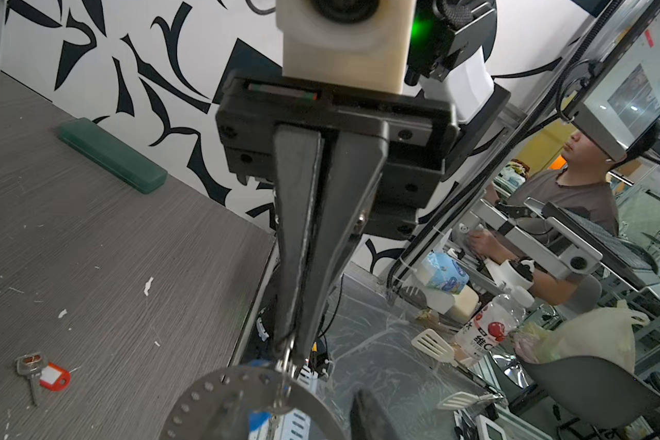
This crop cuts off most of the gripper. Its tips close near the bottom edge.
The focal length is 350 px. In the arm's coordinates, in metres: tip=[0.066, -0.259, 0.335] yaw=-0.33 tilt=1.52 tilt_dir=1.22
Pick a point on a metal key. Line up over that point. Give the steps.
Metal key: pixel (31, 374)
Spot straight below the gripper: below the picture
Gap right in the picture ≈ -0.136 m
Gap up in the picture ≈ 0.178 m
Picture right, in the arm's axes = (cos(yaw), sin(yaw)) = (cos(-0.33), sin(-0.33)) = (0.946, -0.324)
Picture up, in the arm's axes = (-sin(yaw), cos(yaw)) = (0.324, 0.946)
Move = gap right · picture right + gap up · picture up = -0.136 · (0.946, -0.324) + 0.178 · (0.324, 0.946) = (-0.071, 0.212) m
New position = tip + move = (0.066, -0.259) + (-0.071, 0.212) = (-0.005, -0.047) m
Length of the move = √((-0.071)² + 0.212²) = 0.224 m
Lined up before the move (within 0.02 m)? 0.224 ≥ 0.02, so no
